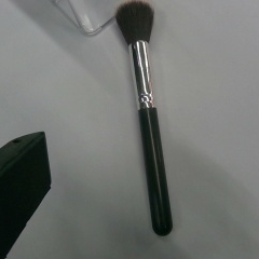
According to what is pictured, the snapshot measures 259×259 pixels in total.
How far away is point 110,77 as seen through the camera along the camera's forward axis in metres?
0.164

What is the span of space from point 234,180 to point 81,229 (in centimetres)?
9.8

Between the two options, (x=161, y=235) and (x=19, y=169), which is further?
(x=161, y=235)

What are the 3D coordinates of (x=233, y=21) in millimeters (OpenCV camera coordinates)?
(75, -78, 164)

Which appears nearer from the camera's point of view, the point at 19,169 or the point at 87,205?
the point at 19,169

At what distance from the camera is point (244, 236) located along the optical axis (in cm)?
13.3

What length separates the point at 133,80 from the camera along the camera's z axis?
0.528ft

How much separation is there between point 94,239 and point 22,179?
0.275 ft

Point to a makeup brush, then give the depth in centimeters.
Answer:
[151,134], 14.4 centimeters

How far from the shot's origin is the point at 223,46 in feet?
0.525

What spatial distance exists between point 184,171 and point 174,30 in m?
0.100

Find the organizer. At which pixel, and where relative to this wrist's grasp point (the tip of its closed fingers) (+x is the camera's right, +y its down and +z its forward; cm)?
[85,21], offset (-4.6, -8.6, 6.1)

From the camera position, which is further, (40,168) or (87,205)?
(87,205)

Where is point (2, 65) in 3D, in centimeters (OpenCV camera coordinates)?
(-9.2, -4.7, 17.4)

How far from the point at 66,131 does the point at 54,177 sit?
3.1 centimetres

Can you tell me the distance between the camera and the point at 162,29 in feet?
0.550

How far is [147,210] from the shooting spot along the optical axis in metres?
0.142

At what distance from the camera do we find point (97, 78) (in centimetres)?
16.4

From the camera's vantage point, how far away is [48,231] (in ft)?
0.474
